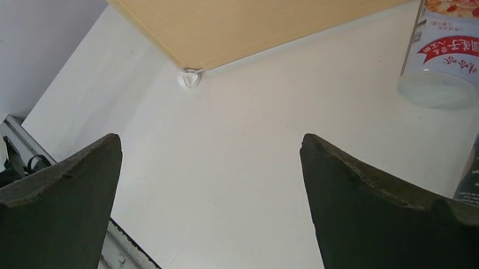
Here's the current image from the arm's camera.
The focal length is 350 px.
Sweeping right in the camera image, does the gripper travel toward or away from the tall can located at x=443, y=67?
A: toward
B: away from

A

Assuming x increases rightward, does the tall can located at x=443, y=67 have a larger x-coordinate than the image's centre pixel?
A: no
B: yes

B

